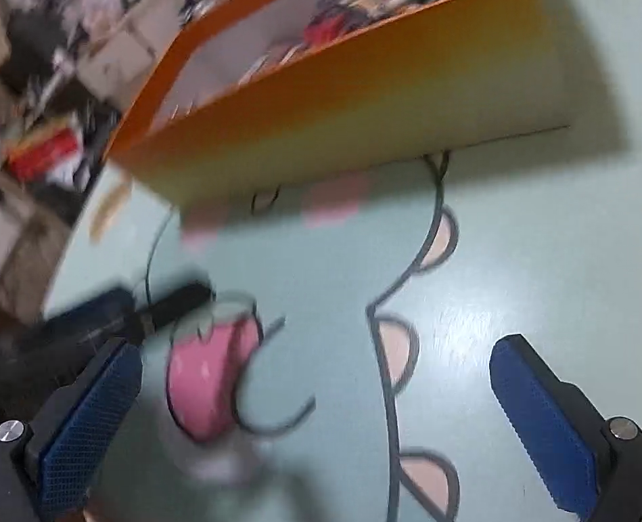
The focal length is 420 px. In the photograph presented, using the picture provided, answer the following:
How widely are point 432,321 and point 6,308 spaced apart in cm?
191.6

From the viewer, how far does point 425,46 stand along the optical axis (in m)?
0.12

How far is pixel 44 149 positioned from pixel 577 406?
6.150 ft

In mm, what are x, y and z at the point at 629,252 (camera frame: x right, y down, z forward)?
(95, 0, 104)

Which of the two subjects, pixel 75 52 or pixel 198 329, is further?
pixel 75 52

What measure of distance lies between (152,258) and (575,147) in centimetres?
25.0

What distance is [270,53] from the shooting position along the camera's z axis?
25.6cm

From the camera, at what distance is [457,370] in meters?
0.12

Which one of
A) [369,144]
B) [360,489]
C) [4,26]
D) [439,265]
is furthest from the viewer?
[4,26]

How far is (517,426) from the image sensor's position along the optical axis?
0.298ft

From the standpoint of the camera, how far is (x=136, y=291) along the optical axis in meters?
0.26

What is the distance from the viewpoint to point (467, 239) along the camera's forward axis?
0.465 feet

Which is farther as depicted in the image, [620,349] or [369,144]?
[369,144]

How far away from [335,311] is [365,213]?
4.4 centimetres

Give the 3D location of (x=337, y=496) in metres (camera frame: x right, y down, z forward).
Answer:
(0.006, 0.078, 0.122)

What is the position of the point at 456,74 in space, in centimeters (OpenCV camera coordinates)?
(4.6, -6.2, 12.4)

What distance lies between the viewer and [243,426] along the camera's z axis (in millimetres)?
158

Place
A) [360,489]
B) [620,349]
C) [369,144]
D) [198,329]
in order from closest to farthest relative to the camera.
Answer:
[620,349]
[360,489]
[369,144]
[198,329]

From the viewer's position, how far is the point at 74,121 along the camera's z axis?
1.49 metres

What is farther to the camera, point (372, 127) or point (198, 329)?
point (198, 329)

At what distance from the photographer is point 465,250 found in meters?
0.14

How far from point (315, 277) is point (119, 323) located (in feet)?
0.27

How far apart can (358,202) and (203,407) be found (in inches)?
4.51
